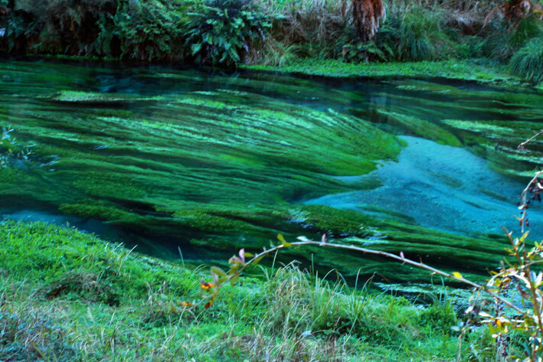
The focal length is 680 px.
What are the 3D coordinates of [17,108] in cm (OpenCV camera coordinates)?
(-393, -113, 1036)

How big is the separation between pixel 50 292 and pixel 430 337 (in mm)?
2320

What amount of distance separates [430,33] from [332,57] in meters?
2.55

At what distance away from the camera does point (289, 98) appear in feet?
40.1

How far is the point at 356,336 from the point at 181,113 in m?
7.14

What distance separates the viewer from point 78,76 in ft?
45.7

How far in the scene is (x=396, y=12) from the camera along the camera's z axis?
16875 millimetres

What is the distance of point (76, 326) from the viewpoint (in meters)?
3.52

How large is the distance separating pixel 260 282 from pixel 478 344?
1.71 meters

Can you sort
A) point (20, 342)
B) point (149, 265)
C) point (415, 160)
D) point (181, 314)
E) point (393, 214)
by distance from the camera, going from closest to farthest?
point (20, 342), point (181, 314), point (149, 265), point (393, 214), point (415, 160)

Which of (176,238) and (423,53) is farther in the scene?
(423,53)

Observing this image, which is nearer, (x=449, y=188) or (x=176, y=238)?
(x=176, y=238)

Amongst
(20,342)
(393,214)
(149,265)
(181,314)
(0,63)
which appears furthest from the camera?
(0,63)

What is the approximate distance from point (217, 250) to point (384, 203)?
213 centimetres

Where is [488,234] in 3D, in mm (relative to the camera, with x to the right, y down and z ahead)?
(1895, 465, 6083)

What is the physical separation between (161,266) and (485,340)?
95.6 inches

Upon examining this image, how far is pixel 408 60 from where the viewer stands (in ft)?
54.5

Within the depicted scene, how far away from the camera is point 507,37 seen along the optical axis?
16.1 m

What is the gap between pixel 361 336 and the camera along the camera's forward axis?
13.0 ft

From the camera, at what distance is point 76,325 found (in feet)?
11.6

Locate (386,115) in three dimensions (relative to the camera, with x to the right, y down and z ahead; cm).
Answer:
(187, -108, 1118)

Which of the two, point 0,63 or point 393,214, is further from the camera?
point 0,63

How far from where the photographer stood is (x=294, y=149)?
345 inches
